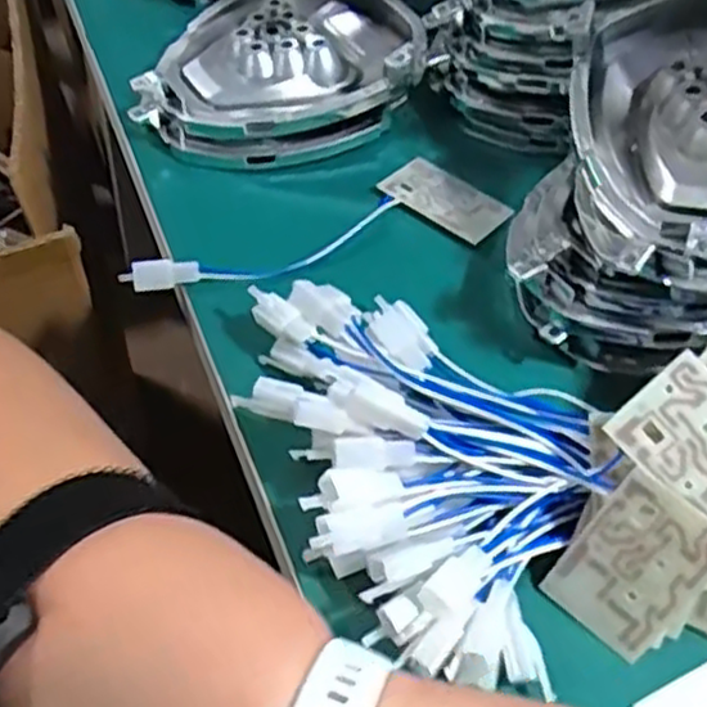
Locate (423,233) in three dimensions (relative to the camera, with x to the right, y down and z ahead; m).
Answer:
(0.034, -0.059, 0.427)

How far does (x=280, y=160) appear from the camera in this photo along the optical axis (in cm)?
45.1

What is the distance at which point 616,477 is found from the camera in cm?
30.7

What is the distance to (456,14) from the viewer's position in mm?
453

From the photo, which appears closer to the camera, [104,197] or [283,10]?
[283,10]

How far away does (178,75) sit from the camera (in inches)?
18.20

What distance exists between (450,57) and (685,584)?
0.959 feet

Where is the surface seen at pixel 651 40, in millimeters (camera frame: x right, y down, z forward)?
(134, -142, 400)

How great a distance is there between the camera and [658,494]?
29.8 centimetres

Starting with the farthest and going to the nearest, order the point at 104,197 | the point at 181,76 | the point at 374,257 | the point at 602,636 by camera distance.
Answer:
1. the point at 104,197
2. the point at 181,76
3. the point at 374,257
4. the point at 602,636

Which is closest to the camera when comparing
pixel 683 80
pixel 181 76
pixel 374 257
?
pixel 683 80

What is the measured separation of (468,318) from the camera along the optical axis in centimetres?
40.9

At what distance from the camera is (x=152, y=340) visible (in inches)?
48.96

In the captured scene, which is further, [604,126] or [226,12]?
[226,12]

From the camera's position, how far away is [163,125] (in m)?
0.447

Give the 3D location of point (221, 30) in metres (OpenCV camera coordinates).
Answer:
(-0.074, -0.181, 0.478)

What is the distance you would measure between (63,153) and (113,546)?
3.987 feet

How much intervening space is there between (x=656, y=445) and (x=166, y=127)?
28.8 centimetres

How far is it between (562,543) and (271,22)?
30.9 cm

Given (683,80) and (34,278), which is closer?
(683,80)

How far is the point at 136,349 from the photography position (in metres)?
1.228

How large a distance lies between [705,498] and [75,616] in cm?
20.7

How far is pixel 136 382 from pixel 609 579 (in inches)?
38.95
